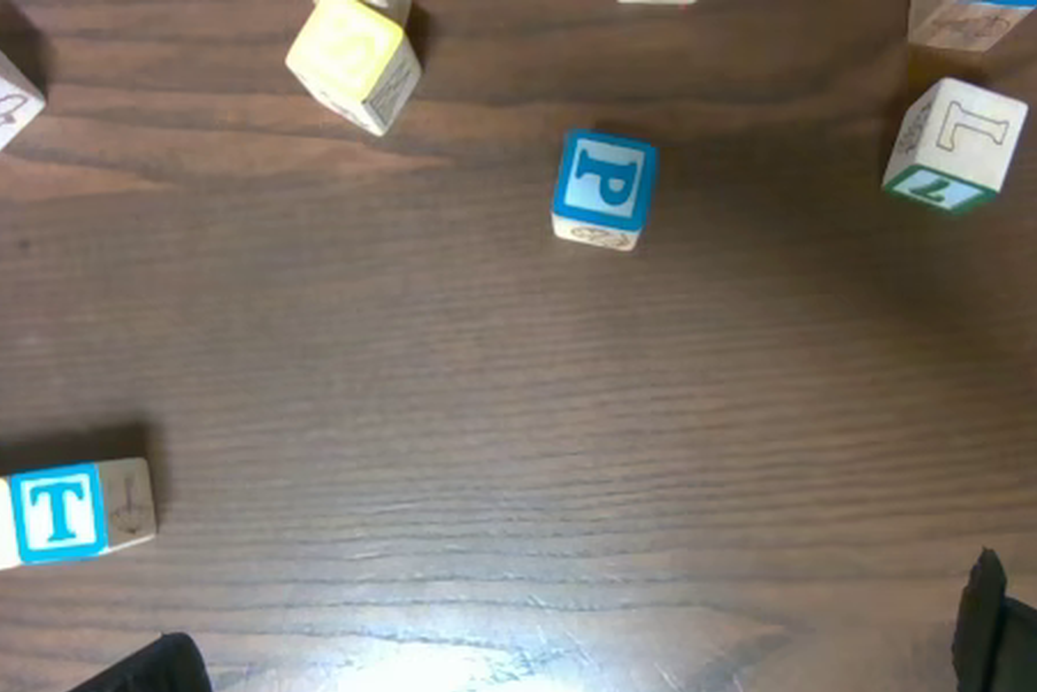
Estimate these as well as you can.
Q: will need to grip the blue-edged block at <58, 493>, how wide is it
A: ~1.1 in
Q: Work out how far the blue-framed cube at <610, 164> is from the blue-edged block at <58, 493>.
A: ~8.3 in
